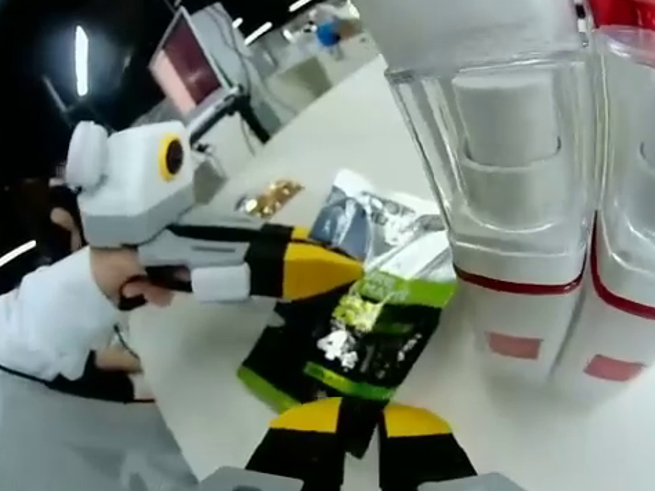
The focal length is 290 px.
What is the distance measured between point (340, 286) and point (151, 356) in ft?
0.83

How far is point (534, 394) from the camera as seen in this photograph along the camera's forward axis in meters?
0.09

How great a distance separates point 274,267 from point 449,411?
4.42 inches

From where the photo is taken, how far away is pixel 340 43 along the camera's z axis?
2.33m

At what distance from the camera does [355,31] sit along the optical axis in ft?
7.61

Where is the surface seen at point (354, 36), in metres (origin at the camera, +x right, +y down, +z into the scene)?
(0.179, -1.928, 2.186)

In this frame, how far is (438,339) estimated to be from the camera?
128 mm

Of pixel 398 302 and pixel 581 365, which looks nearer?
pixel 581 365

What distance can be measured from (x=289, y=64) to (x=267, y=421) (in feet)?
12.44

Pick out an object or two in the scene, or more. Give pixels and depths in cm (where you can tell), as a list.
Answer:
- green sachet (353, 336): 15.1 cm
- organiser (525, 129)
- silver sachet (366, 216): 18.6 cm

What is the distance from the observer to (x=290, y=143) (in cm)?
47.6

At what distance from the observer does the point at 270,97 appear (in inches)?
137.87

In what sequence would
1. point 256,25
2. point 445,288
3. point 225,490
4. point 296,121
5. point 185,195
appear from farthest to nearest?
1. point 256,25
2. point 296,121
3. point 185,195
4. point 445,288
5. point 225,490

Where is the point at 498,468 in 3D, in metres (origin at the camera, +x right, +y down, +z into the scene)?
(0.064, 0.086, 0.074)

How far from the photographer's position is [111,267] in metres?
0.15

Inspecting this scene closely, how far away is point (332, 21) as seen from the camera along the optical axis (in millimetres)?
2364

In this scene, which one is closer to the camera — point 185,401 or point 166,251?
point 166,251

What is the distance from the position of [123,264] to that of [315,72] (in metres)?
3.47
